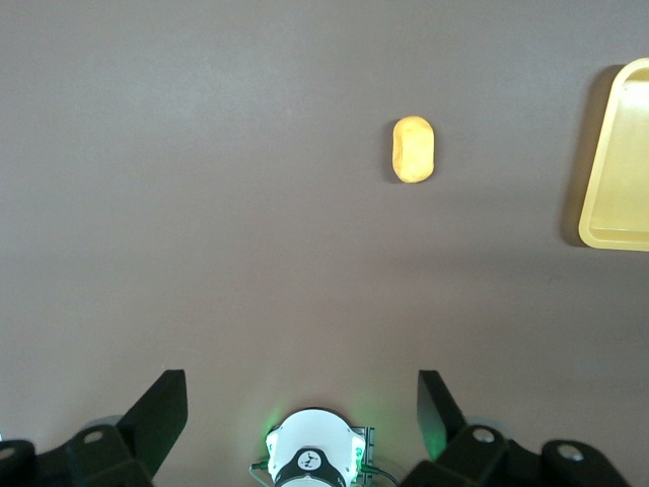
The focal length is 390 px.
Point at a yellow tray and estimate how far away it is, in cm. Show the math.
Pixel: (614, 222)
Edge pixels: (614, 81), (614, 248)
Span in the image = 248 − 81 = 167 px
Physical span ≈ 23.6 cm
Depth = focal length × physical span / span in the image = 390 × 23.6 / 167 = 55.1 cm
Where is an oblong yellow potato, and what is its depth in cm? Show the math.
Pixel: (413, 149)
Edge pixels: (413, 116), (413, 182)
Span in the image = 182 − 116 = 66 px
Physical span ≈ 9.2 cm
Depth = focal length × physical span / span in the image = 390 × 9.2 / 66 = 54.4 cm
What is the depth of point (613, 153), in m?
0.567
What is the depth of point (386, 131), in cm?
58.3
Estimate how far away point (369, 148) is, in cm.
59.1
